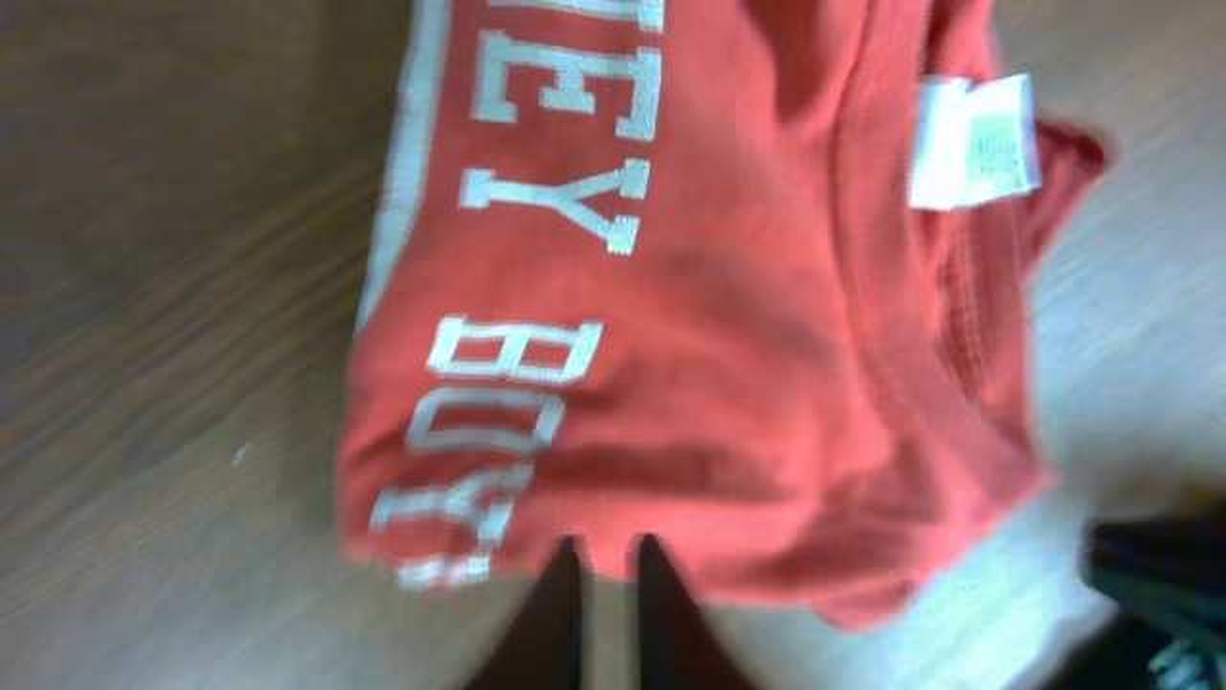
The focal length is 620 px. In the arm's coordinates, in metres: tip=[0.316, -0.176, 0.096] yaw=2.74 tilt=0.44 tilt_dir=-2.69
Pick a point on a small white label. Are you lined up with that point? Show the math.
Small white label: pixel (977, 161)
Where the gripper would land: (527, 438)
Gap right in the picture ≈ 0.131 m
Gap up in the picture ≈ 0.077 m
Picture right, in the arm's axes = (cos(yaw), sin(yaw)) = (cos(2.74), sin(2.74)) = (-0.920, 0.391)
Picture up, in the arm's axes = (-sin(yaw), cos(yaw)) = (-0.391, -0.920)
Move = gap right * picture right + gap up * picture up = 0.131 * (-0.920, 0.391) + 0.077 * (-0.391, -0.920) = (-0.151, -0.020) m
New position = tip + move = (0.316, -0.176) + (-0.151, -0.020) = (0.165, -0.196) m
Length of the move = sqrt((-0.151)^2 + (-0.020)^2) = 0.152 m
Lined up (within 0.02 m)? 0.152 >= 0.02, so no
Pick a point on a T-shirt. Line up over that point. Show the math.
T-shirt: pixel (692, 345)
Where the gripper would land: (527, 438)
Gap right in the picture ≈ 0.043 m
Gap up in the picture ≈ 0.025 m
Picture right, in the arm's axes = (cos(yaw), sin(yaw)) = (cos(2.74), sin(2.74)) = (-0.920, 0.391)
Picture up, in the arm's axes = (-sin(yaw), cos(yaw)) = (-0.391, -0.920)
Move = gap right * picture right + gap up * picture up = 0.043 * (-0.920, 0.391) + 0.025 * (-0.391, -0.920) = (-0.049, -0.006) m
New position = tip + move = (0.316, -0.176) + (-0.049, -0.006) = (0.267, -0.182) m
Length of the move = sqrt((-0.049)^2 + (-0.006)^2) = 0.049 m
Lined up already (within 0.02 m)? 0.049 >= 0.02, so no
